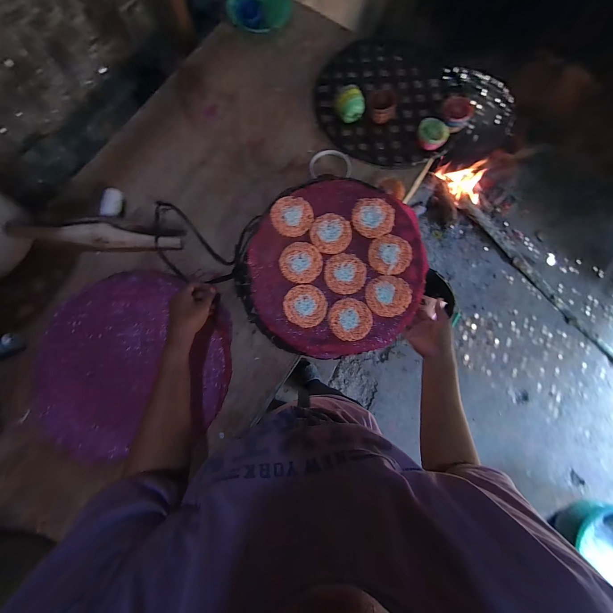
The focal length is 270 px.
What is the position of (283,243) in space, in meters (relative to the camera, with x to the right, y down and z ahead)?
(-0.046, -0.122, 0.523)

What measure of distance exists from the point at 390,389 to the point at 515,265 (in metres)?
1.027

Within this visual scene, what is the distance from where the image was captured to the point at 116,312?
54.4 cm

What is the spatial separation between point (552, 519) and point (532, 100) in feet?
6.857

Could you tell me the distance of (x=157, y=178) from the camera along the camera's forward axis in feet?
1.963

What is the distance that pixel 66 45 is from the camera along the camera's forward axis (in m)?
0.617

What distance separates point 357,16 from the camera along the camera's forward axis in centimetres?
134.0

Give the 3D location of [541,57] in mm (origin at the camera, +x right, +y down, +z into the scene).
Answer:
(1115, -1183, 1278)

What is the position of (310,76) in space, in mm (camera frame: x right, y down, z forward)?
(11, -576, 675)

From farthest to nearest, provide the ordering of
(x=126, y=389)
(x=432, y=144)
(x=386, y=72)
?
1. (x=386, y=72)
2. (x=432, y=144)
3. (x=126, y=389)

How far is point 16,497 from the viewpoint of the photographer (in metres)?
0.464

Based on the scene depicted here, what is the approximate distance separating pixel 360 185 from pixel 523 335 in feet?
4.943

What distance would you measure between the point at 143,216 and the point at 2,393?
0.428m

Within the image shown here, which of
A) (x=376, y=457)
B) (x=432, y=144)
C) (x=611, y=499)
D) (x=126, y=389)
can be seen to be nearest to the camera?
(x=376, y=457)

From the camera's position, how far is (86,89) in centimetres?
69.8

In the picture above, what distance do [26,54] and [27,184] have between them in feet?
0.913

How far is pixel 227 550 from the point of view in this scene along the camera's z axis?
0.199m

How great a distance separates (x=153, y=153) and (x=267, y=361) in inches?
20.87

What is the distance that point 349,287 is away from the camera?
520 mm

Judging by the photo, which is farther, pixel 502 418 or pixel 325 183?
pixel 502 418

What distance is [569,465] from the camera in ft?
4.515

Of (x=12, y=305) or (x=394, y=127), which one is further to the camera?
(x=394, y=127)

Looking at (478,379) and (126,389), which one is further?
(478,379)
